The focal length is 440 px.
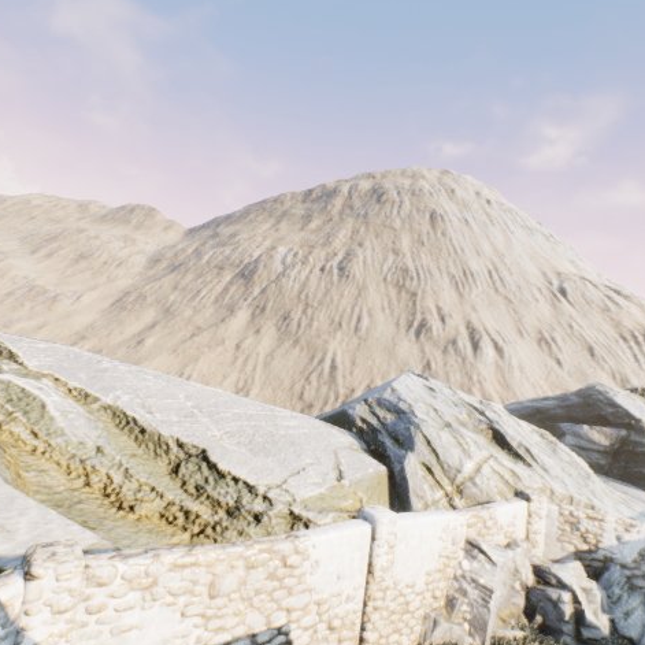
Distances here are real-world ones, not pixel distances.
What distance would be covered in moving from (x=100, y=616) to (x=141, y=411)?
6261mm

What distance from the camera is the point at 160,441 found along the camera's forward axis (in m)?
11.8

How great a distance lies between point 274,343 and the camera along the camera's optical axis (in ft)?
161

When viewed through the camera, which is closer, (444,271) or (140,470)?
(140,470)

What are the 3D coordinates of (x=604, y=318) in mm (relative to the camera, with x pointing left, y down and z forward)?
(-35957, -676, 56983)

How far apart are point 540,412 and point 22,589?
2952 centimetres

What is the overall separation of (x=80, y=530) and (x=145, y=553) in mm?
2107

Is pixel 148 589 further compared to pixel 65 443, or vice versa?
pixel 65 443

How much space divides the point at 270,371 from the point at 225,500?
3357 centimetres

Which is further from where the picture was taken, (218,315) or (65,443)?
(218,315)

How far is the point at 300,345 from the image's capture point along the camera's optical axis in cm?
4781

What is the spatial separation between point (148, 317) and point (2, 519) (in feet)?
166

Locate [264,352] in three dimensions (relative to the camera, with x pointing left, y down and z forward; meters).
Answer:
(6.23, 3.14, 47.30)

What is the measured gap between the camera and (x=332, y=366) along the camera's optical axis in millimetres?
44210

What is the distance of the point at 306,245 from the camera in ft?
223

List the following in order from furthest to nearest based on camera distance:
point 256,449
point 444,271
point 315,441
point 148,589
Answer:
point 444,271, point 315,441, point 256,449, point 148,589

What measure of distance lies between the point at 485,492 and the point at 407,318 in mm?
38069

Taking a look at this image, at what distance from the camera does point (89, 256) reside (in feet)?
246

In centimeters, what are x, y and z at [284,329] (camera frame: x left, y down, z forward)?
(448, 68, 5079)

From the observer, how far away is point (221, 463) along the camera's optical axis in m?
11.6

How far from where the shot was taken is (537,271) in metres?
66.6

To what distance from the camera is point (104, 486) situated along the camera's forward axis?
34.5ft

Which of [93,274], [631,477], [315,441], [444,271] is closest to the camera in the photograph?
[315,441]
